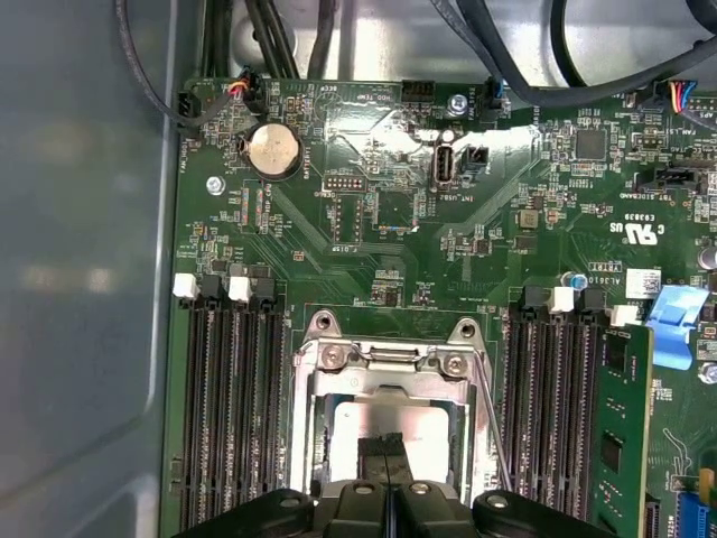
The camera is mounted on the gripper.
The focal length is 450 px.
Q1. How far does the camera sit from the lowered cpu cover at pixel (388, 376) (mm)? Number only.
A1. 167

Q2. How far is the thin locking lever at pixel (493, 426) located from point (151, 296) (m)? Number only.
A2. 0.139

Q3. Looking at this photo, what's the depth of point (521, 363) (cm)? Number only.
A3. 16.8

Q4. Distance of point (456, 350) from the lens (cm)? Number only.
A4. 16.7

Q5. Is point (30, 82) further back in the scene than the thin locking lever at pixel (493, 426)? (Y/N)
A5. N

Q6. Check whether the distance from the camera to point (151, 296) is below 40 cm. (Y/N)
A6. Y

